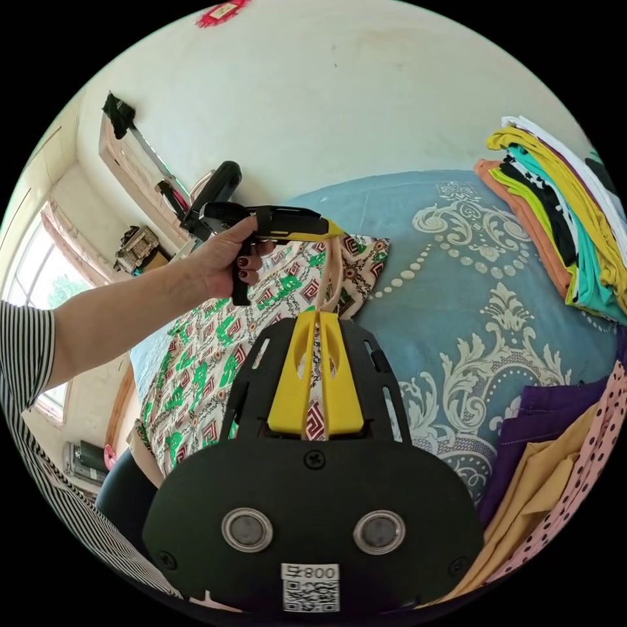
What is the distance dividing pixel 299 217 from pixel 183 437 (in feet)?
1.129

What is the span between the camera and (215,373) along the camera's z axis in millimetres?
253

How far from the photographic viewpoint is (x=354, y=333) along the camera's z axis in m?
0.098

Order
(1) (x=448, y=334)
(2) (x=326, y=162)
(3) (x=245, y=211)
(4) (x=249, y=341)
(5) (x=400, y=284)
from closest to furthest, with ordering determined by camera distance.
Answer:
1. (1) (x=448, y=334)
2. (3) (x=245, y=211)
3. (5) (x=400, y=284)
4. (4) (x=249, y=341)
5. (2) (x=326, y=162)

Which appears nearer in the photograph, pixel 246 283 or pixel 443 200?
pixel 246 283

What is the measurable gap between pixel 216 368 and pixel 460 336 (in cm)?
32.0

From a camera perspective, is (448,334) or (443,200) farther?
(443,200)

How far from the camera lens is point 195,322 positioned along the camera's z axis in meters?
0.383

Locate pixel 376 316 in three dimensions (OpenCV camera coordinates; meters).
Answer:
(0.065, -0.003, 0.193)

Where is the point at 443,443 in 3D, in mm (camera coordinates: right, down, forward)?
(97, 95, 100)

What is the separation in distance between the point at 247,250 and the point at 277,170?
57.4 centimetres

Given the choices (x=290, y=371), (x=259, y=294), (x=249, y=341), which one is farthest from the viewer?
(x=259, y=294)

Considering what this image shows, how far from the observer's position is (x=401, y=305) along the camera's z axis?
0.185 m

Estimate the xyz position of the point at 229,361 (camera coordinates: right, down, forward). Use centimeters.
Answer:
(-13.0, 6.3, 25.2)

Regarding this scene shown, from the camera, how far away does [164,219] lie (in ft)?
3.915

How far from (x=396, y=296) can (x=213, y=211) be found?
0.721 ft

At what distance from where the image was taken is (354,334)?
0.323ft

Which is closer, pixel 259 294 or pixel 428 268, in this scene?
pixel 428 268

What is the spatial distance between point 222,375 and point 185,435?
12.2 cm

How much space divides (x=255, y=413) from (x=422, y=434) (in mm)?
130

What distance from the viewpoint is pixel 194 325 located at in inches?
14.86

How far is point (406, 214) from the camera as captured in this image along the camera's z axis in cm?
26.9

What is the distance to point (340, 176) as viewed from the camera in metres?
0.473
